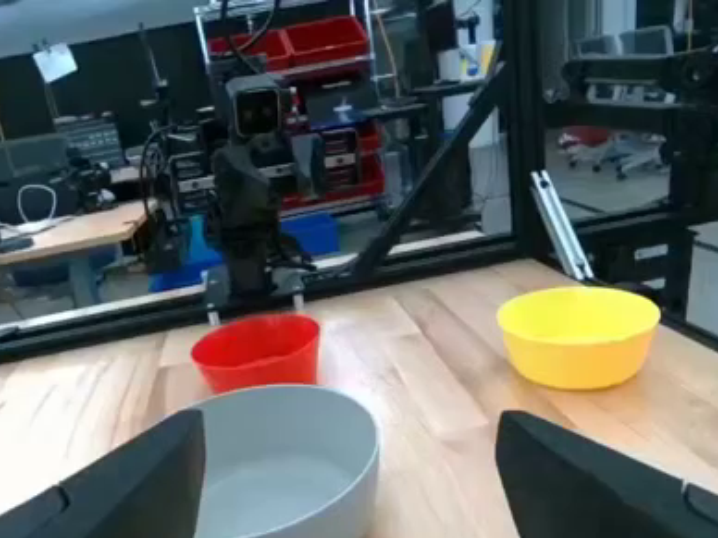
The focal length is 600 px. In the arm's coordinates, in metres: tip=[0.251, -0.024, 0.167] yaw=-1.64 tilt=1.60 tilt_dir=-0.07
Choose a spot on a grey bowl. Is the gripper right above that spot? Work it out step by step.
Grey bowl: pixel (289, 489)
Spot straight below the gripper: below the image
Error right in the image ≈ -0.046 m
Error up in the image ≈ 0.253 m
Image right, in the arm's axes = (cos(yaw), sin(yaw)) = (cos(-1.64), sin(-1.64)) = (-0.069, -0.998)
Image up, in the arm's axes = (-sin(yaw), cos(yaw)) = (0.998, -0.069)
Move = error right × image right + error up × image up = -0.046 × (-0.069, -0.998) + 0.253 × (0.998, -0.069) = (0.256, 0.028) m
New position = tip + move = (0.251, -0.024) + (0.256, 0.028) = (0.507, 0.004) m
Distance to move = √(0.256² + 0.028²) = 0.258 m
Lined up (within 0.02 m)? 0.258 ≥ 0.02, so no
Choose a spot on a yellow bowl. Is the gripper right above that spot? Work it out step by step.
Yellow bowl: pixel (557, 354)
Spot straight below the gripper: below the image
Error right in the image ≈ 0.166 m
Error up in the image ≈ 0.328 m
Image right, in the arm's axes = (cos(yaw), sin(yaw)) = (cos(-1.64), sin(-1.64)) = (-0.069, -0.998)
Image up, in the arm's axes = (-sin(yaw), cos(yaw)) = (0.998, -0.069)
Move = error right × image right + error up × image up = 0.166 × (-0.069, -0.998) + 0.328 × (0.998, -0.069) = (0.316, -0.188) m
New position = tip + move = (0.251, -0.024) + (0.316, -0.188) = (0.567, -0.212) m
Distance to move = √(0.316² + (-0.188)²) = 0.368 m
Lined up (within 0.02 m)? 0.368 ≥ 0.02, so no
